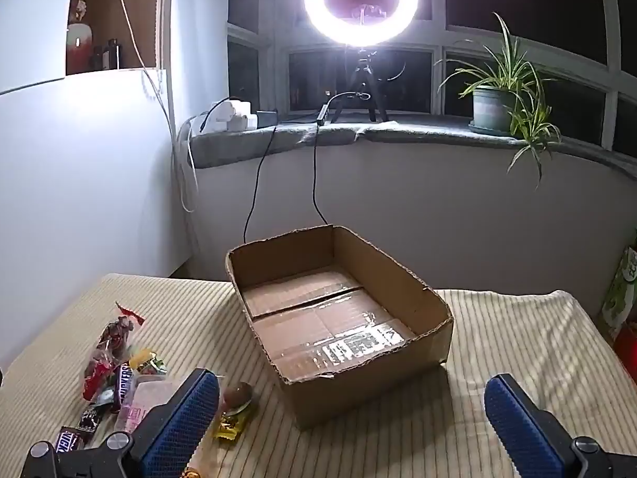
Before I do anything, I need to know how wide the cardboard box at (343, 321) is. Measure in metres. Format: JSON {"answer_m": 0.182}
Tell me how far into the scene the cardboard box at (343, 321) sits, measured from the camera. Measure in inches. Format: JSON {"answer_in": 14.4}
